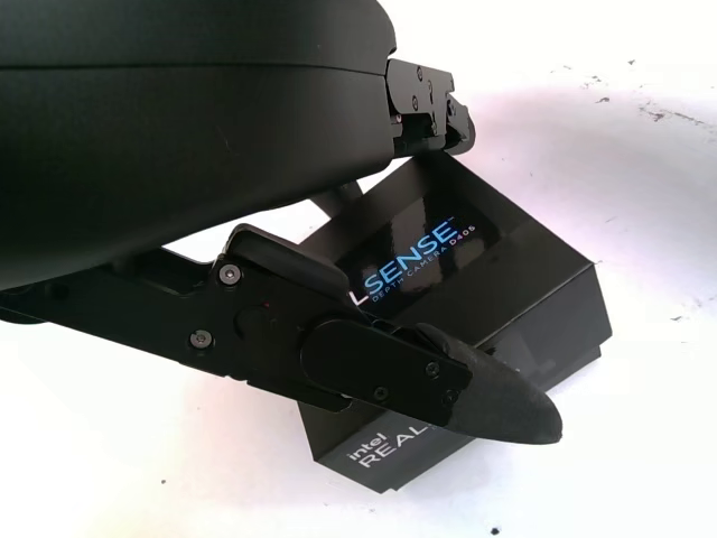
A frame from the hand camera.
Query: i need the depth for point (254, 485)
Options: 3.5 inches | 16.9 inches | 7.7 inches | 37.1 inches
Result: 7.7 inches
Query: Point (565, 83) or point (697, 232), farther from camera?
Options: point (565, 83) | point (697, 232)
Result: point (565, 83)
Query: What's the z-distance of point (695, 476) from the camera?
Options: 5.4 inches | 2.5 inches | 7.9 inches | 3.7 inches
Result: 5.4 inches
